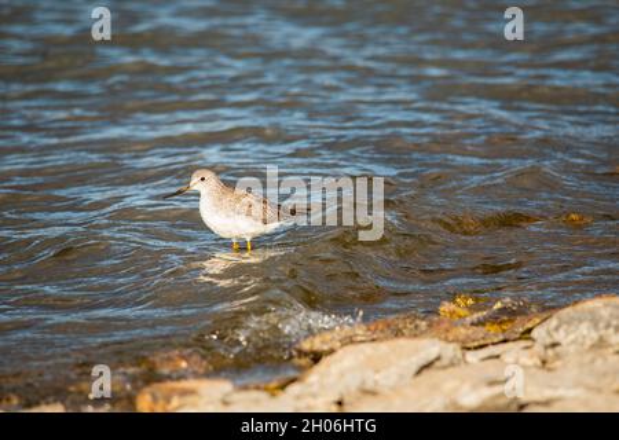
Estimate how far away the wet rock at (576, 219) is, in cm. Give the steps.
Endpoints: (560, 217), (592, 219)
Physical size: about 36.2 cm
Size in pixels = sqrt((592 - 560)^2 + (219 - 217)^2) = 32 px
Focal length: about 900 px
Distance = focal length * physical size / size in pixels = 900 * 36.2 / 32 = 1018.1 cm
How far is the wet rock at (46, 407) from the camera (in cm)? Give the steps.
Endpoints: (21, 409), (66, 409)
Physical size: about 31.1 cm
Size in pixels = 66 - 21 = 45 px
Distance = focal length * physical size / size in pixels = 900 * 31.1 / 45 = 622.0 cm
